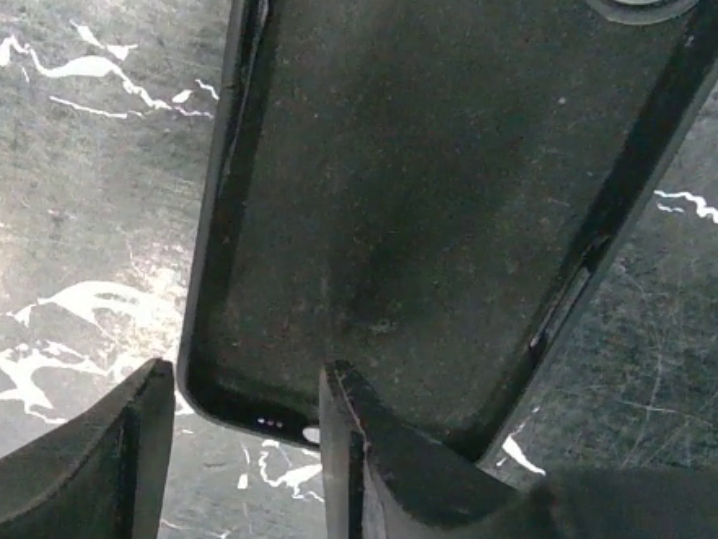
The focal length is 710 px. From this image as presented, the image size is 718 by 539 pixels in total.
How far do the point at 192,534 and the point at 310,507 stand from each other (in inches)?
1.53

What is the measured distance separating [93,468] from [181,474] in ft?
0.364

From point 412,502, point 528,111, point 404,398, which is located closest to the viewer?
point 412,502

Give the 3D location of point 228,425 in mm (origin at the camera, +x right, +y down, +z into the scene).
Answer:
(-31, 37, 166)

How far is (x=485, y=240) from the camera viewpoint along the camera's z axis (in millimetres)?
144

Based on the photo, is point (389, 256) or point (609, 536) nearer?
point (609, 536)

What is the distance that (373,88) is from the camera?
0.424 ft

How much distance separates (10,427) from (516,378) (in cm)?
13.3

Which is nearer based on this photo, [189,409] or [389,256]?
[389,256]

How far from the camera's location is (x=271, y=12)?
12.3 centimetres

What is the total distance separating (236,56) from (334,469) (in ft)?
0.239

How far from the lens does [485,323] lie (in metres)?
0.155

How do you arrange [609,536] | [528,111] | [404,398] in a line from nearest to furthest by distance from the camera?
1. [609,536]
2. [528,111]
3. [404,398]

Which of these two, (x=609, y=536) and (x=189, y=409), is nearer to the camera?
(x=609, y=536)

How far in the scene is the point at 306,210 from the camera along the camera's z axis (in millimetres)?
142

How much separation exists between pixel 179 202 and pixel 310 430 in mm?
67

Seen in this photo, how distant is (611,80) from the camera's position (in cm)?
12.7

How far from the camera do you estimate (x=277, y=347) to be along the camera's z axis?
0.160 metres

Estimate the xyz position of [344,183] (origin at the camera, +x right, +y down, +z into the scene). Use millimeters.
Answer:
(-3, -17, 139)

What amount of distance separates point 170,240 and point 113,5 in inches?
1.91

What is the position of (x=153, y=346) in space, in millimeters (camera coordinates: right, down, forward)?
(-49, 18, 165)

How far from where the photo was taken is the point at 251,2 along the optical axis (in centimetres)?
12.1

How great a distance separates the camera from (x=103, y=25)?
0.125 metres
